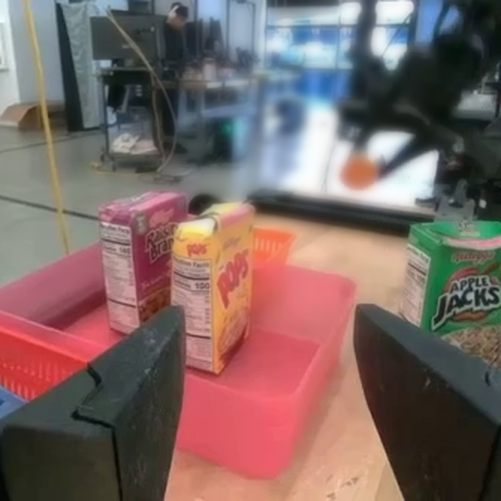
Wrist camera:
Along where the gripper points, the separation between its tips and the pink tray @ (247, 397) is 11.9 cm.
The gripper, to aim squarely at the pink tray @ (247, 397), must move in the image down.
